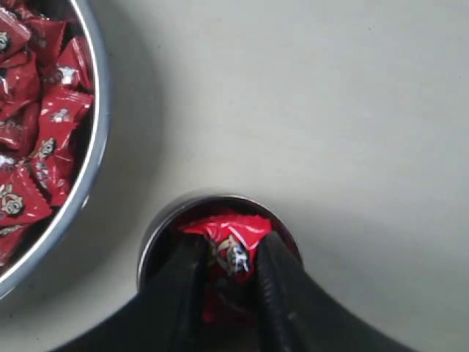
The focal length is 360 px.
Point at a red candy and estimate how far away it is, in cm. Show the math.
Pixel: (64, 108)
Edges: (44, 189), (70, 91)
Size in pixels = √((70 - 44)² + (189 - 91)²) = 101 px
Real size ≈ 5.4 cm
Distance from the camera = focal length × real size / size in pixels = 360 × 5.4 / 101 = 19.2 cm
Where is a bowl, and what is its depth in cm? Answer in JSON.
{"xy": [75, 11], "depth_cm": 18.3}
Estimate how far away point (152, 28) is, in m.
0.226
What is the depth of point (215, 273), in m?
0.088
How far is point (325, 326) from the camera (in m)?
0.062
